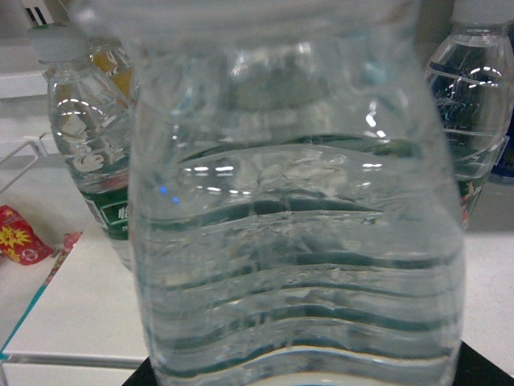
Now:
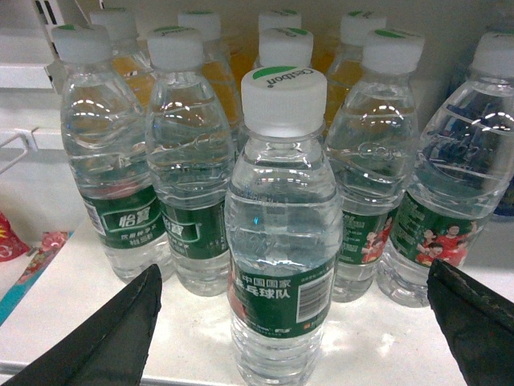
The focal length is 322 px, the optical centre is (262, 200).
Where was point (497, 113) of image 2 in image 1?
[483, 68]
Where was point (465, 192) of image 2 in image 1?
[456, 152]
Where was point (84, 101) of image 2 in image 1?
[69, 100]
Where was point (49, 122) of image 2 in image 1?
hidden
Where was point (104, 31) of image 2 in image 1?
[77, 27]
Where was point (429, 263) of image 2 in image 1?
hidden
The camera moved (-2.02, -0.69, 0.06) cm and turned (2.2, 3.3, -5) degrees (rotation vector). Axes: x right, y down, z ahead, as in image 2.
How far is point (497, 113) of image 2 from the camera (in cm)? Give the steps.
Same point in image 1: (483, 68)
Lens distortion: small
With the camera's turn undone = (483, 68) rotated by (-2.2, -3.3, 5) degrees = (463, 105)
Shift in x = 463 − 497 = -34 px
Pixels from centre = 463 − 262 = 201 px
Depth = (focal length × move right − pixels from centre × move ahead) / shift = (322 × (-2.02) − 201 × 0.06) / (-34) = (-650.44 − 12.06) / (-34) = -662.5 / (-34) = 19.5 cm
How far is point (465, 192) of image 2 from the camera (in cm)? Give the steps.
Same point in image 1: (456, 152)
Lens distortion: small
With the camera's turn undone = (456, 152) rotated by (-2.2, -3.3, 5) degrees = (434, 182)
Shift in x = 434 − 465 = -31 px
Pixels from centre = 434 − 262 = 172 px
Depth = (focal length × move right − pixels from centre × move ahead) / shift = (322 × (-2.02) − 172 × 0.06) / (-31) = (-650.44 − 10.32) / (-31) = -660.76 / (-31) = 21.3 cm
